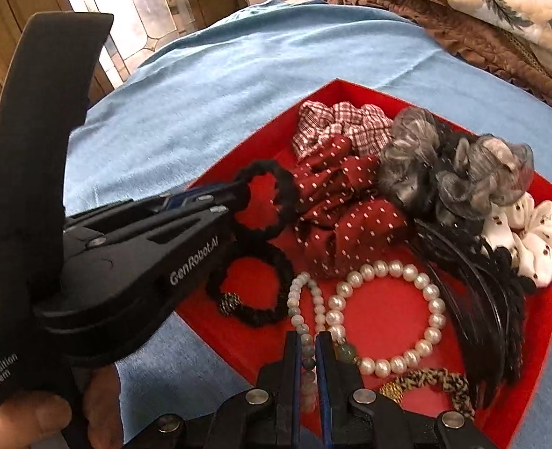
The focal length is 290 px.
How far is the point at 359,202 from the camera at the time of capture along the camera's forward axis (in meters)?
0.164

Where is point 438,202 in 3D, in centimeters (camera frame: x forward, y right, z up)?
(14.0, 8.9, 1.4)

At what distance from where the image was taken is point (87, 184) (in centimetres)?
27.4

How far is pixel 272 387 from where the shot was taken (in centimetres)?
7.4

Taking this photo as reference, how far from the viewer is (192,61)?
423mm

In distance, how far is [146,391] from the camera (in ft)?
0.444

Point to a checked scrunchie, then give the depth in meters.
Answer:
[346, 121], 0.201 meters

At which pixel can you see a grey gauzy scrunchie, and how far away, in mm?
(458, 175), 126 mm

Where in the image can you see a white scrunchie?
[533,236]

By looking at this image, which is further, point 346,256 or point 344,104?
point 344,104

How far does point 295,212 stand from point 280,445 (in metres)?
0.122

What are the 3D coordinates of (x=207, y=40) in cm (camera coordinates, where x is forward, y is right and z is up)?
(47.4, -14.1, 36.7)

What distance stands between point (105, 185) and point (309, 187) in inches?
8.82

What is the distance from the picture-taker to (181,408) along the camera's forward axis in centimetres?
12.9

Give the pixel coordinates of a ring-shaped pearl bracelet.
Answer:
(430, 297)

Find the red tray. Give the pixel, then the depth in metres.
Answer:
(542, 316), 0.107 metres

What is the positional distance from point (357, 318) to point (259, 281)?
62mm

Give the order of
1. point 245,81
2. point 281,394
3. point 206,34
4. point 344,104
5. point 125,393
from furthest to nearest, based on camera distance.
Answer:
point 206,34, point 245,81, point 344,104, point 125,393, point 281,394

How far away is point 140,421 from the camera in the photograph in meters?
0.127

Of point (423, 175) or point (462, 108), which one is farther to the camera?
point (462, 108)

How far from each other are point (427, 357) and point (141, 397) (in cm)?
16.7

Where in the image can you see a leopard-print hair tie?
(444, 384)

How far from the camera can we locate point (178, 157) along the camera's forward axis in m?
0.261
